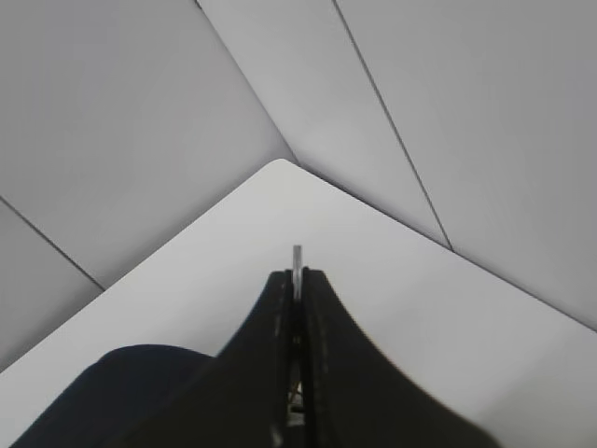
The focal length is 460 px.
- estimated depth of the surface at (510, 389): 0.292 m
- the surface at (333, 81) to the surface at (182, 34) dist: 0.354 m
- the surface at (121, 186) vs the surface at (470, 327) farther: The surface at (121, 186)
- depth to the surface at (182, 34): 0.656 m
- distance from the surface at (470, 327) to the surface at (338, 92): 0.219 m
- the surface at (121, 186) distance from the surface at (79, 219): 0.078 m
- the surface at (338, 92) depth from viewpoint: 0.402 m
